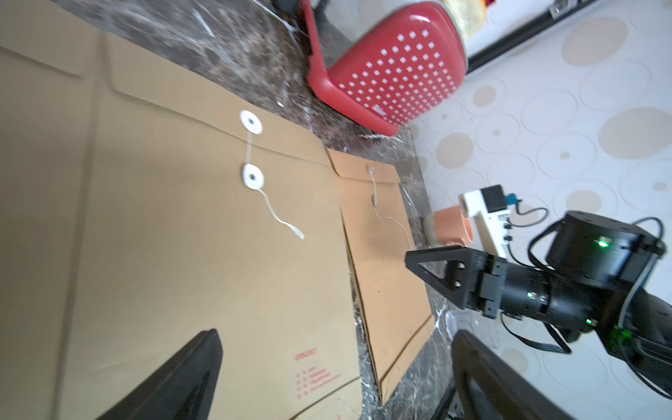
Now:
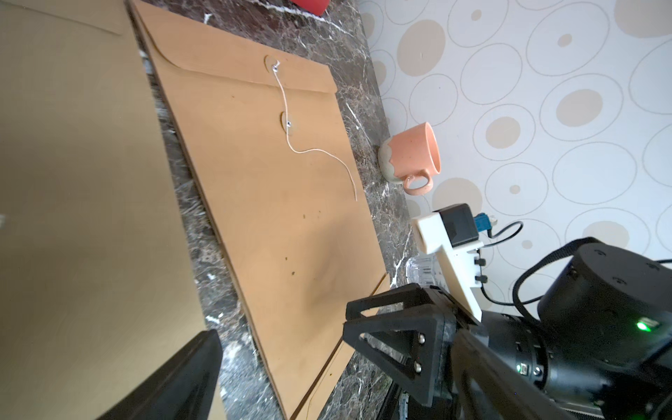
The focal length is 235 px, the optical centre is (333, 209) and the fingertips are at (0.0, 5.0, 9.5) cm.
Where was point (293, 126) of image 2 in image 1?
[377, 203]
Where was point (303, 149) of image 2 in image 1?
[382, 216]
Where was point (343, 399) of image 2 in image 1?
[405, 394]
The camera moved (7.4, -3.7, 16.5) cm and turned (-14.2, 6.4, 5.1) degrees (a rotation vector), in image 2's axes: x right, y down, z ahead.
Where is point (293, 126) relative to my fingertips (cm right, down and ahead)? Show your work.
In image 1: (377, 203)
Lens distortion: small
With the camera's turn undone = (377, 203) rotated by (14.2, -6.4, -5.1) degrees = (348, 141)
Disparity in x = 348 − 293 = 55 px
Pixels from centre = 348 − 333 = 15 px
Depth = (focal length × move right − pixels from centre × move ahead) ÷ disparity = (235 × 7.4 − 15 × 16.5) ÷ 55 = (1739 − 247.5) ÷ 55 = 1491.5 ÷ 55 = 27.1 cm
Right of the camera ≈ -4.6 cm
Down from the camera ≈ -9.0 cm
Offset = (right, down, depth) − fingertips = (-4.6, -9.0, 27.1) − (0.0, 5.0, 9.5) = (-4.6, -14.0, 17.6) cm
Between the fingers? no
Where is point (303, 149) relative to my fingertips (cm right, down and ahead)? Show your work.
In image 1: (382, 216)
Lens distortion: small
With the camera's turn undone = (382, 216) rotated by (14.2, -6.4, -5.1) degrees = (354, 154)
Disparity in x = 354 − 303 = 51 px
Pixels from centre = 354 − 333 = 21 px
Depth = (focal length × move right − pixels from centre × move ahead) ÷ disparity = (235 × 7.4 − 21 × 16.5) ÷ 51 = (1739 − 346.5) ÷ 51 = 1392.5 ÷ 51 = 27.3 cm
Right of the camera ≈ -3.5 cm
Down from the camera ≈ -6.6 cm
Offset = (right, down, depth) − fingertips = (-3.5, -6.6, 27.3) − (0.0, 5.0, 9.5) = (-3.5, -11.6, 17.8) cm
Between the fingers? no
